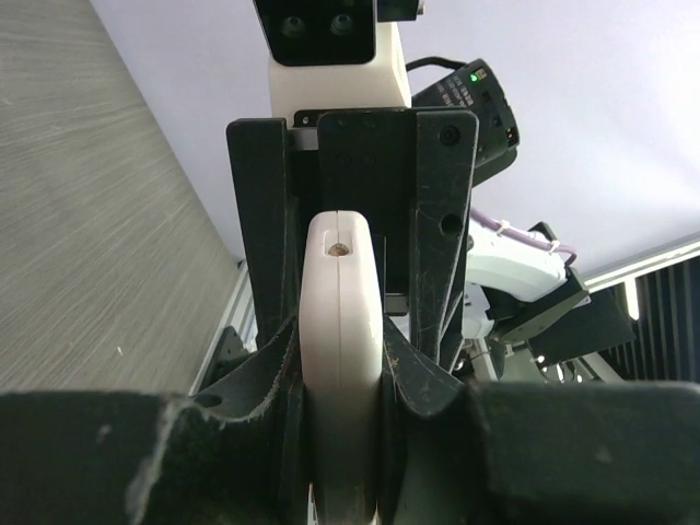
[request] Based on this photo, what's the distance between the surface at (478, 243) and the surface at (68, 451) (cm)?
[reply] Around 35.2 centimetres
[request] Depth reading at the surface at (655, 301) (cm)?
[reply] Around 318.2 centimetres
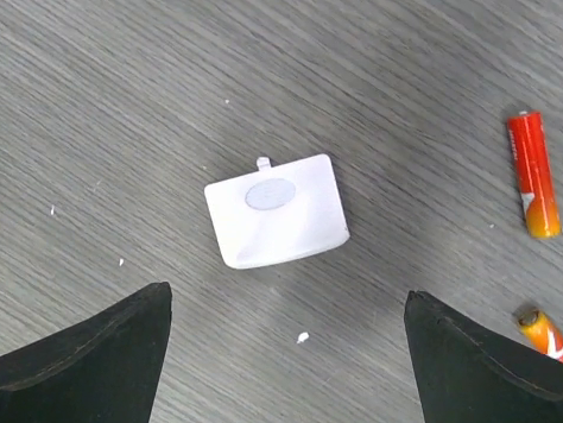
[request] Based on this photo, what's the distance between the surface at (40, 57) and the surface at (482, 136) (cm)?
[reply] Around 16.4 centimetres
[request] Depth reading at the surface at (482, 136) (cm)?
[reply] Around 16.1 centimetres
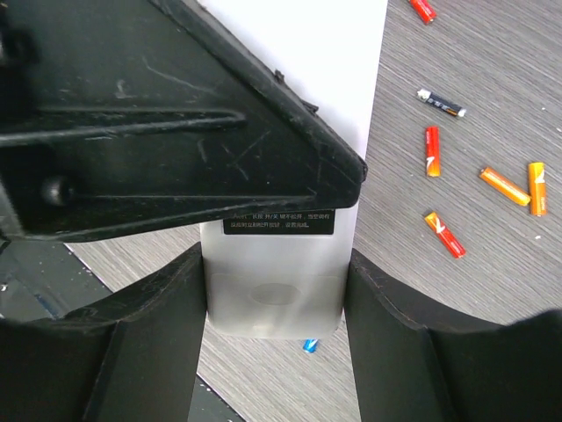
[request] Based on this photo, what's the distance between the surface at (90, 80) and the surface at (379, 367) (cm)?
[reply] Around 9.6 centimetres
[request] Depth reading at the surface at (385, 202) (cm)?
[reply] Around 30.1 centimetres
